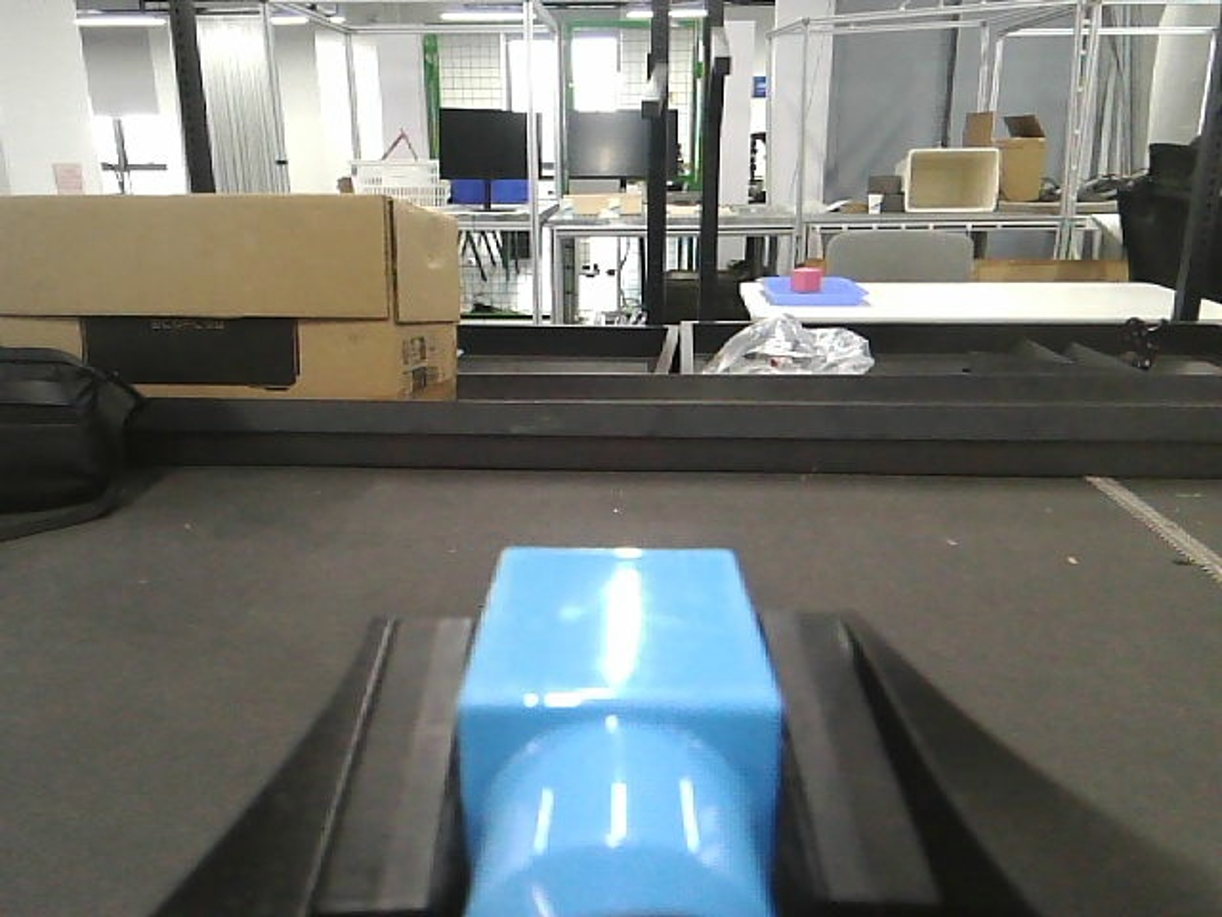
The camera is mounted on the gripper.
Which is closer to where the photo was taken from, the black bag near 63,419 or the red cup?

black bag

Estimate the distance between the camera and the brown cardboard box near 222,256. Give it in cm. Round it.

99

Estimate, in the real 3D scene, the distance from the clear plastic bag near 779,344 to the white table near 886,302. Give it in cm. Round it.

61

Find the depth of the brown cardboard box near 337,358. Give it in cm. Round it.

101

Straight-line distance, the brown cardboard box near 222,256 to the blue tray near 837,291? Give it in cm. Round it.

156

